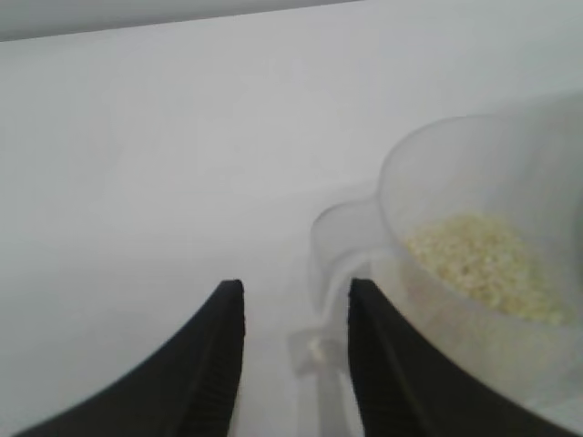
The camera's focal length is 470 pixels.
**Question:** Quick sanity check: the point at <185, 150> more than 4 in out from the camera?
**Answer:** Yes.

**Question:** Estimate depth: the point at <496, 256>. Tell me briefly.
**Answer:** It's roughly 6.0 in from the lens.

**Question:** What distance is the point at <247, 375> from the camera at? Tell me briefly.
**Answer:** Around 6.7 in.

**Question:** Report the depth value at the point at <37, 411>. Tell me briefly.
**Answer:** Looks like 6.6 in.

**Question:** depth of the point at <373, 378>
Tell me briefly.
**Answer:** Roughly 3.8 in.

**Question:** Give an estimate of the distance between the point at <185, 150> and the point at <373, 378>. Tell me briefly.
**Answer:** Roughly 7.5 in.

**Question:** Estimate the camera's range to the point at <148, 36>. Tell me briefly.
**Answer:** 13.4 in from the camera.

